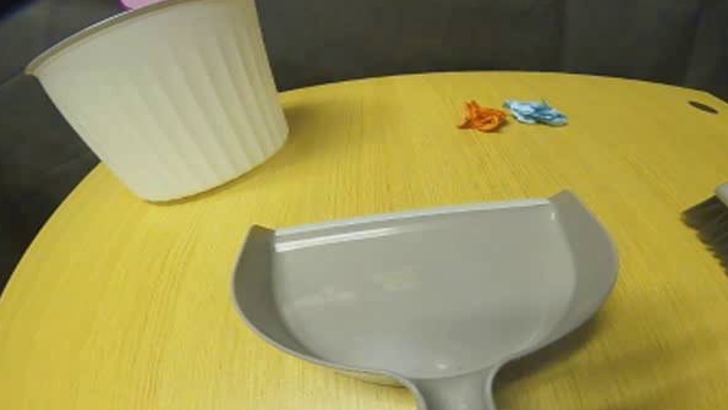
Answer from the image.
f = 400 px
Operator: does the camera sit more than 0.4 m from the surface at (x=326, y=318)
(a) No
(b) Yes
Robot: (a) No
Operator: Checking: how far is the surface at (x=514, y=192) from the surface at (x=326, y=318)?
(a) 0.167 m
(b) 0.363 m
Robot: (a) 0.167 m
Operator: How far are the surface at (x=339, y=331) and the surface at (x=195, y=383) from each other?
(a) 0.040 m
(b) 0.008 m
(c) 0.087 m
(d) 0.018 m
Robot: (c) 0.087 m
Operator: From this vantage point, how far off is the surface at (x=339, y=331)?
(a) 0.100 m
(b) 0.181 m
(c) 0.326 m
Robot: (b) 0.181 m
